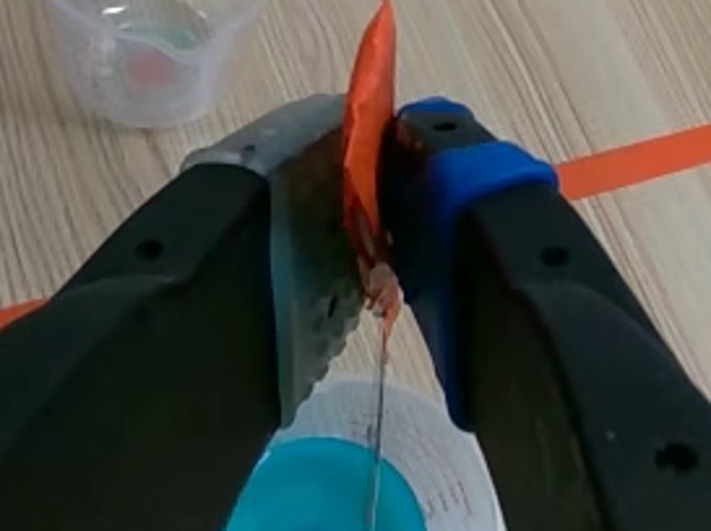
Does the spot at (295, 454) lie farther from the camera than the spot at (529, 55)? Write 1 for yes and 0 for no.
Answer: 0
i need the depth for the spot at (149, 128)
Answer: 448 mm
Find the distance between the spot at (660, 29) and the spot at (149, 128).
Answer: 272 mm
